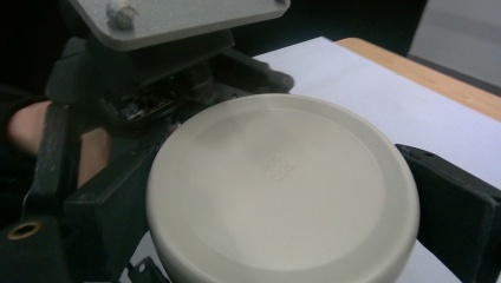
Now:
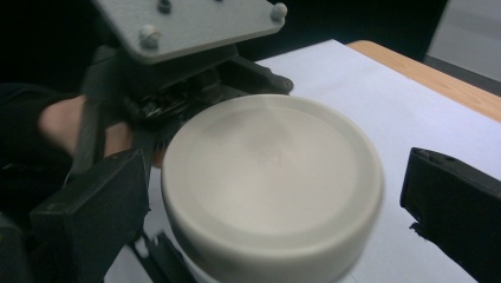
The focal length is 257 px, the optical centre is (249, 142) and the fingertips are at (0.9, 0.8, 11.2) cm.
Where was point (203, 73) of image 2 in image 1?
[193, 68]
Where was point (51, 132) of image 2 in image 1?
[22, 139]
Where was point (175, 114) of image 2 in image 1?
[162, 117]
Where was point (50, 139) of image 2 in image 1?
[21, 146]
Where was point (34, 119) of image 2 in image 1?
[4, 124]
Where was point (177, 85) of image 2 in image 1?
[163, 82]
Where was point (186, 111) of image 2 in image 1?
[174, 113]
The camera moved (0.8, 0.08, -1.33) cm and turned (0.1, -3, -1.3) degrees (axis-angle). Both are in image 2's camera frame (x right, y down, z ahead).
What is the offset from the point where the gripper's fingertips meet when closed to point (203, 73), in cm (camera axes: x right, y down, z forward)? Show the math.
Match in image 1: (193, 68)
Lens distortion: small
With the camera's turn undone = (193, 68) rotated by (-0.1, 3, 1.3) degrees = (209, 68)
Parallax in x = 209 − 203 = 6 px, too small to triangulate
Depth ≈ 12.0 cm
Right of the camera = (x − centre x) × depth / focal length = (203 − 249) × 12.0 / 257 = -2.1 cm
Down from the camera = (y − centre y) × depth / focal length = (73 − 142) × 12.0 / 257 = -3.2 cm
Offset = (right, down, depth) − fingertips = (-2.1, -3.2, 12.0) − (0.9, 0.8, 11.2) = (-3.0, -4.0, 0.8) cm
Would the fingertips close on that exact spot? no
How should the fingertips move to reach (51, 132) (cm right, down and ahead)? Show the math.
Match in image 1: (22, 139)
Lens distortion: small
With the camera's turn undone = (22, 139) rotated by (-0.1, 3, 1.3) degrees = (45, 135)
Parallax in x = 45 − 51 = -6 px, too small to triangulate
Depth ≈ 18.9 cm
Right of the camera = (x − centre x) × depth / focal length = (51 − 249) × 18.9 / 257 = -14.6 cm
Down from the camera = (y − centre y) × depth / focal length = (132 − 142) × 18.9 / 257 = -0.7 cm
Offset = (right, down, depth) − fingertips = (-14.6, -0.7, 18.9) − (0.9, 0.8, 11.2) = (-15.5, -1.5, 7.7) cm
Would the fingertips close on that exact spot? no
